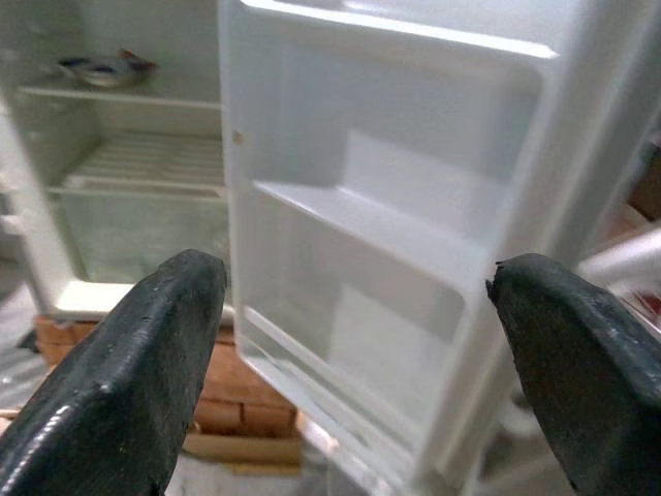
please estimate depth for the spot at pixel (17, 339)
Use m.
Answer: Roughly 0.996 m.
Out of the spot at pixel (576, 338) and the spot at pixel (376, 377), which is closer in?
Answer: The spot at pixel (576, 338).
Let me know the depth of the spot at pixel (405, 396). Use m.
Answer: Roughly 0.536 m.
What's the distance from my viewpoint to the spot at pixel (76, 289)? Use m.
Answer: Roughly 0.828 m.
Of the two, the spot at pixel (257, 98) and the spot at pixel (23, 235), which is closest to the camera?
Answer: The spot at pixel (257, 98).
